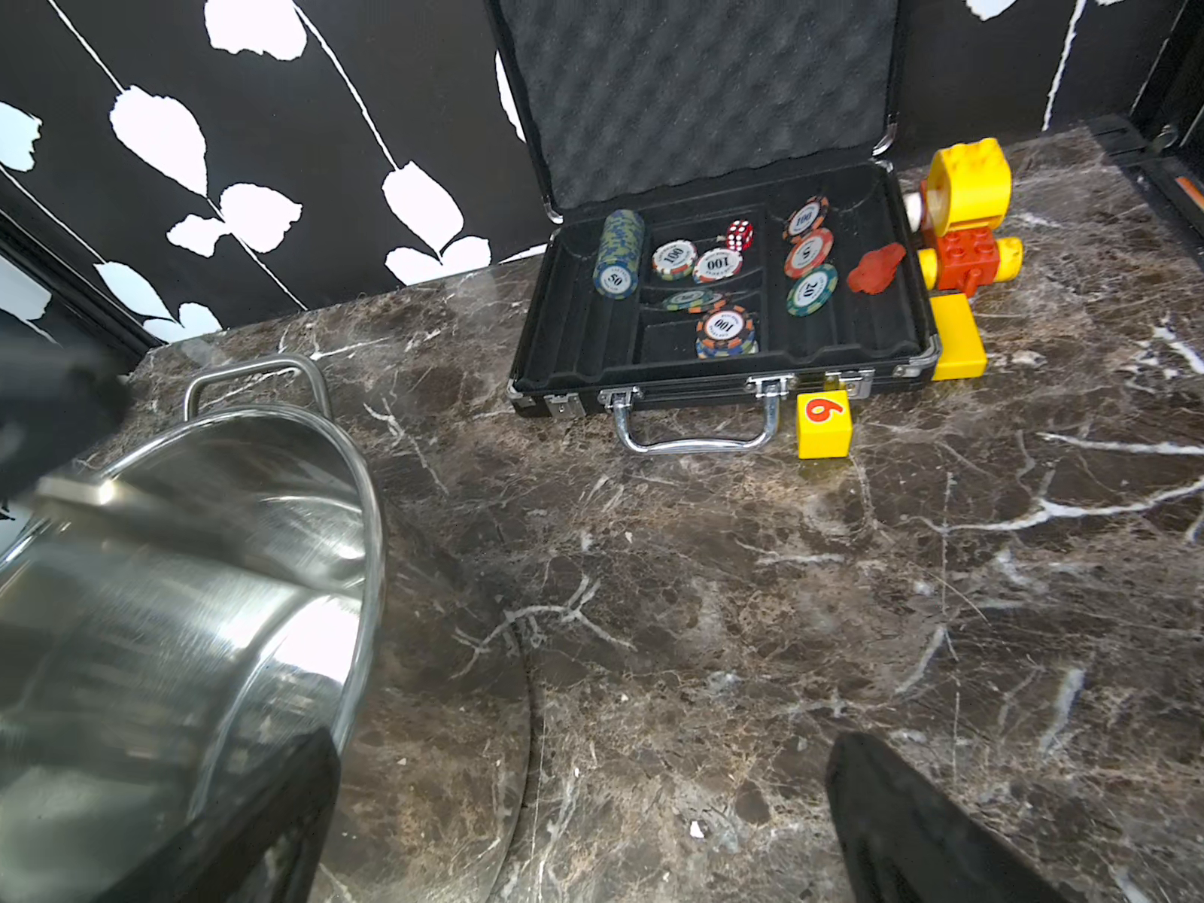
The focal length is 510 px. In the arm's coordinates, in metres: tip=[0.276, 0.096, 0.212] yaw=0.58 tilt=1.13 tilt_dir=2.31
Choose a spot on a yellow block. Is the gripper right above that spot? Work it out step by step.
Yellow block: at (822, 427)
Where the gripper would land: (708, 824)
Gap right in the picture ~ 0.095 m
Gap up in the picture ~ 0.177 m
Picture right, in the arm's axes = (cos(yaw), sin(yaw)) = (cos(0.58), sin(0.58)) = (0.836, 0.548)
Picture up, in the arm's axes = (-sin(yaw), cos(yaw)) = (-0.548, 0.836)
Move = gap right * picture right + gap up * picture up = 0.095 * (0.836, 0.548) + 0.177 * (-0.548, 0.836) = (-0.018, 0.200) m
Goal = tip + move = (0.276, 0.096) + (-0.018, 0.200) = (0.258, 0.296) m
Distance to move = sqrt((-0.018)**2 + 0.200**2) = 0.201 m
Lined up (within 0.02 m)? 0.201 >= 0.02, so no
